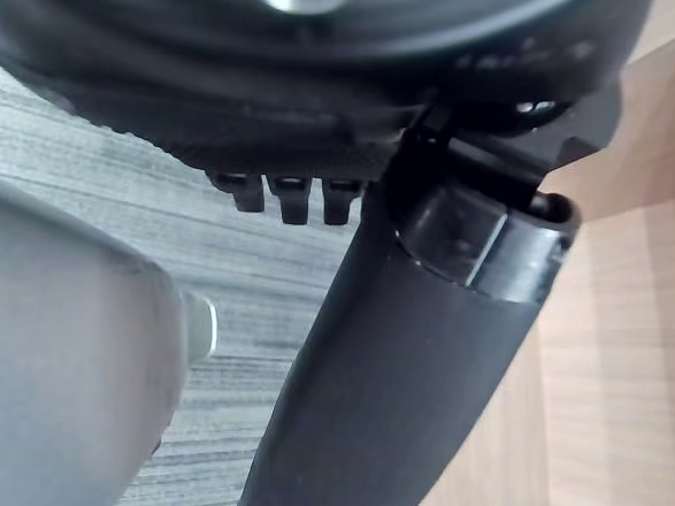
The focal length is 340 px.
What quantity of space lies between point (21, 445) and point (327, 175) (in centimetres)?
8.1

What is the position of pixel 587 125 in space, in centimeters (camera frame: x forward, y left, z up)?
(6.2, -4.5, 2.3)

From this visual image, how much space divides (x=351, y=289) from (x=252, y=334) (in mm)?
466

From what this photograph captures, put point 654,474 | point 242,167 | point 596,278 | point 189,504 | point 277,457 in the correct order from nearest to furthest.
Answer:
point 277,457
point 242,167
point 189,504
point 654,474
point 596,278

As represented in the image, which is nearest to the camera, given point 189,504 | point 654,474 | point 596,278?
point 189,504

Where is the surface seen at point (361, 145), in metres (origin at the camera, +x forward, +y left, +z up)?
(0.068, -0.005, 0.021)

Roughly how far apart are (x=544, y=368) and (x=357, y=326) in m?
0.776

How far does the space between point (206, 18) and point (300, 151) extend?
3.5 centimetres

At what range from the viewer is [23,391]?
0.058 meters

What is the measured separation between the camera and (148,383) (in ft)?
0.221

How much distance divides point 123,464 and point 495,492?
2.257 feet

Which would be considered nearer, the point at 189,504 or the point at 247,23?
the point at 247,23

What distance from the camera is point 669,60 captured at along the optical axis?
31.8 centimetres

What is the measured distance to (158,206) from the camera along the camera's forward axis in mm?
471

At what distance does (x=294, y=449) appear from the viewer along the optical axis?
0.198 ft

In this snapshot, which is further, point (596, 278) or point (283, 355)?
point (596, 278)

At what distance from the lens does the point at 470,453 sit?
548 mm

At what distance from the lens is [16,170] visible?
407mm

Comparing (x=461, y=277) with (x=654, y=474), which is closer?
(x=461, y=277)

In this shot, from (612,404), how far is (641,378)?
65 mm

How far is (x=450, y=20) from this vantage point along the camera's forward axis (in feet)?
0.130

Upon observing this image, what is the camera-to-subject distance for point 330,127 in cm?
5.9

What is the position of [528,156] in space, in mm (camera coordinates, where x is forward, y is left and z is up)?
(58, -32, 16)
